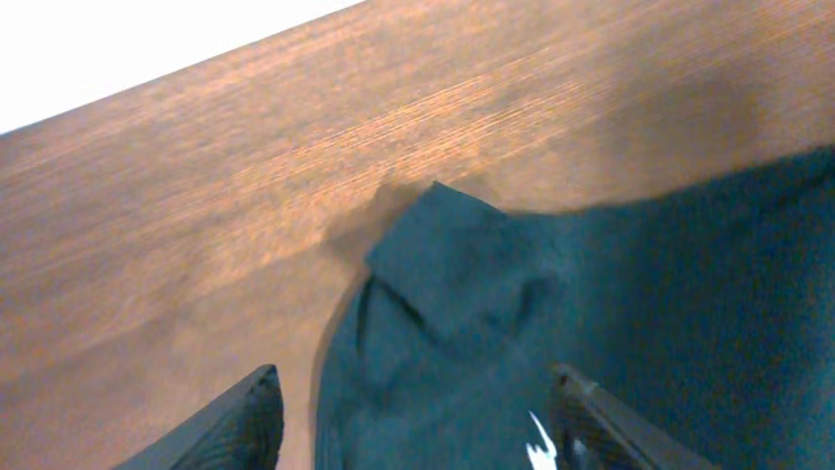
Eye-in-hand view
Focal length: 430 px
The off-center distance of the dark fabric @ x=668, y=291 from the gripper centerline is 147 millimeters to the right.
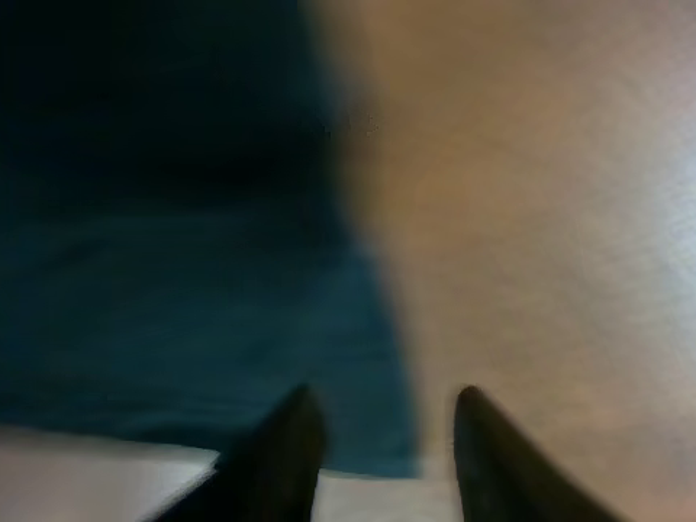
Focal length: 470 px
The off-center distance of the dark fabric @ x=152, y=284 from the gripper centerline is 85 millimeters to the left.
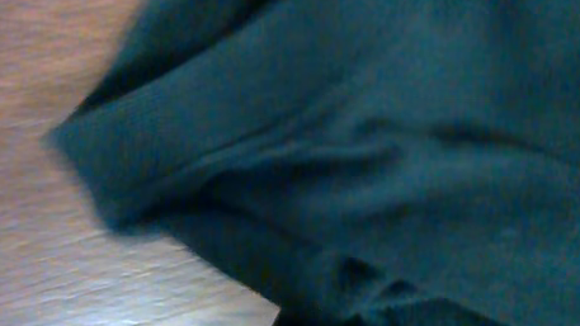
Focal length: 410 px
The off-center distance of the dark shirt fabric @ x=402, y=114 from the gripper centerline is 19 millimeters to the right.
